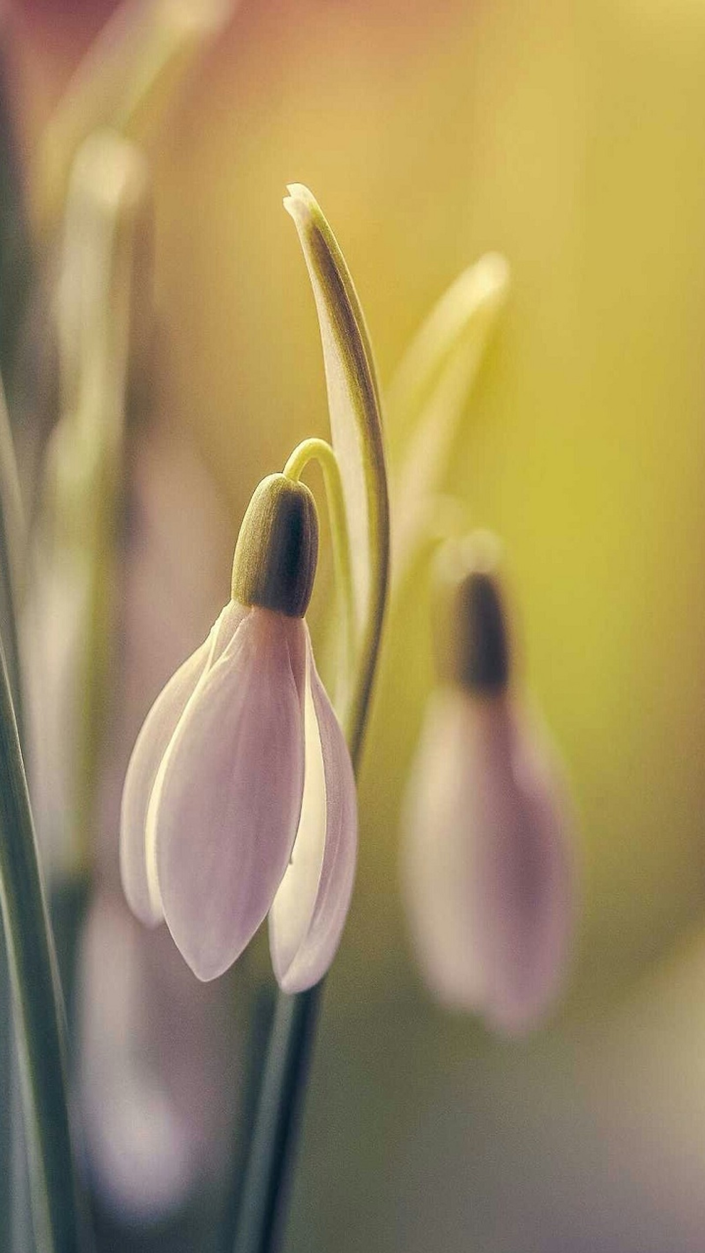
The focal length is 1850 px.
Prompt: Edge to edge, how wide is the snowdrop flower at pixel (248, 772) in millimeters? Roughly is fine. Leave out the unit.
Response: 12

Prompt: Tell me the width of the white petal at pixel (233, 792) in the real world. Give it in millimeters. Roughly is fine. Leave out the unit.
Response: 7

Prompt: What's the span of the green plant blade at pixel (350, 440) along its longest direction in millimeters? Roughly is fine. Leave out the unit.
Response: 30

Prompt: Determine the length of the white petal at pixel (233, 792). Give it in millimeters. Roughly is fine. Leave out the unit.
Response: 19

